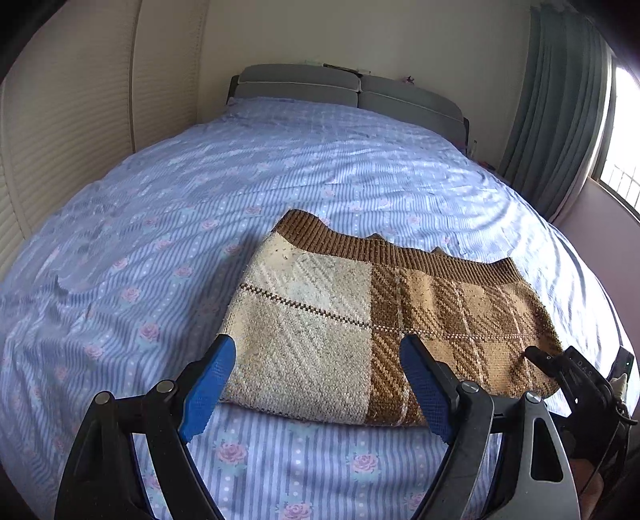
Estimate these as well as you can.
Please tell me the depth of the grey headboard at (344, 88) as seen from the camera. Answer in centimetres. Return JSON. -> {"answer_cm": 140.1}
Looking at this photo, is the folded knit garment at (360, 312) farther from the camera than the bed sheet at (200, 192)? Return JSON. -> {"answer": false}
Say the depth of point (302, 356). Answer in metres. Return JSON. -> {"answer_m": 0.179}
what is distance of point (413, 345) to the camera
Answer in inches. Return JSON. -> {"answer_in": 3.8}
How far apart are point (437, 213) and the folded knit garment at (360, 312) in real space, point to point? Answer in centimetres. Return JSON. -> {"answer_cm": 33.1}
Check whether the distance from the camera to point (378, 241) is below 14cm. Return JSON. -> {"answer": false}
